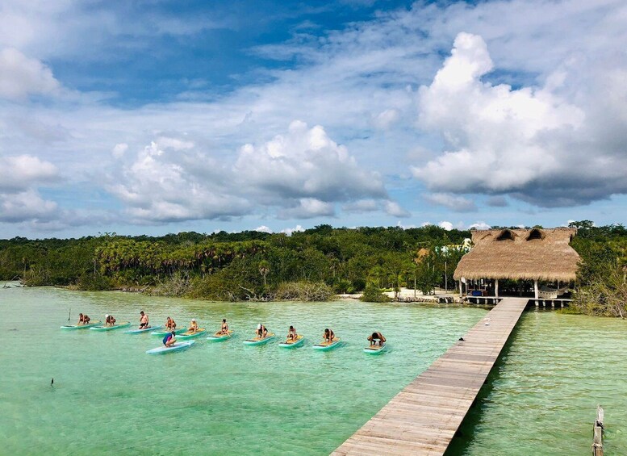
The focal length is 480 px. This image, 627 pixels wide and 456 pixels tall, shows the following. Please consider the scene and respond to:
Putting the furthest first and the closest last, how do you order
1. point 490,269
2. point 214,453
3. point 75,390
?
point 490,269, point 75,390, point 214,453

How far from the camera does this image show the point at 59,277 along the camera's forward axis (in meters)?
52.9

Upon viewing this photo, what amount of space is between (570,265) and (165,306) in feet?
87.1

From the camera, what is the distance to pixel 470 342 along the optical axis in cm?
1670

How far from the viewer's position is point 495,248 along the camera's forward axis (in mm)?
32375

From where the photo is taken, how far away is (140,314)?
98.2 ft

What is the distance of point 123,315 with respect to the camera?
29812mm

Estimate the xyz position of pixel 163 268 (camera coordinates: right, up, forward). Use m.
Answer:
(-15.15, -4.07, 48.41)

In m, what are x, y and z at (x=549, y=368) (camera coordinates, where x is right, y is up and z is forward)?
(7.57, -4.51, 15.40)

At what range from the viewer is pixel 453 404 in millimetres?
10422

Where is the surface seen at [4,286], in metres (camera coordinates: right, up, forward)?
(-33.28, -6.34, 51.62)

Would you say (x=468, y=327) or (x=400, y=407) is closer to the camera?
(x=400, y=407)

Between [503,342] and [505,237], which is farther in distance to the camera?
[505,237]

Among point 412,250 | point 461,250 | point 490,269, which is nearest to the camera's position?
point 490,269

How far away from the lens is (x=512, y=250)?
104 feet

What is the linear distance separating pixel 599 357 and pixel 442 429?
1068 cm

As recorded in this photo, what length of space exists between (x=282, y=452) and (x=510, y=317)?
15.8 metres

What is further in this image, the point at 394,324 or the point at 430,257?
the point at 430,257

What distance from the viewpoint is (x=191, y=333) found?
855 inches

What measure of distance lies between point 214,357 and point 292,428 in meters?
7.73

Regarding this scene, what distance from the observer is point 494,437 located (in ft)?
33.6

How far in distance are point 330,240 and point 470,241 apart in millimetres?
17990

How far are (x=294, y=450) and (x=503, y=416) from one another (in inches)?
202
